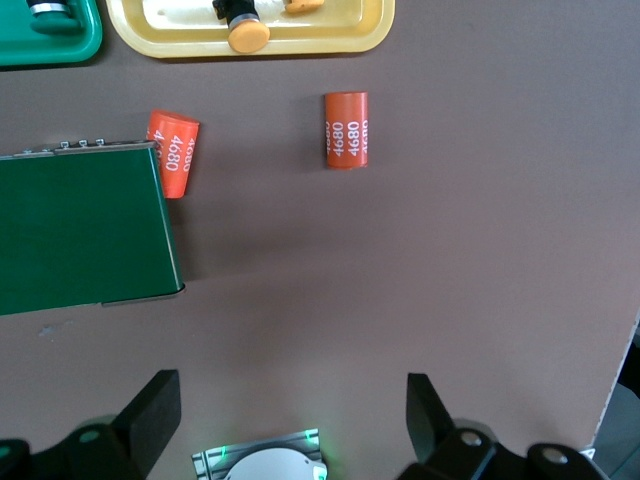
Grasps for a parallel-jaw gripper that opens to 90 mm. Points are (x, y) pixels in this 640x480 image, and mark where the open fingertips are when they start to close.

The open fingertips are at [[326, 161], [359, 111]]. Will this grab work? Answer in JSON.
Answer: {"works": false, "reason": "too_narrow"}

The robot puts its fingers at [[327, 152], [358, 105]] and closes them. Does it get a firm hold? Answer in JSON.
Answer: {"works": false, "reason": "too_narrow"}

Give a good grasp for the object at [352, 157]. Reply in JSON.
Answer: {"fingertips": [[315, 130], [369, 128]]}

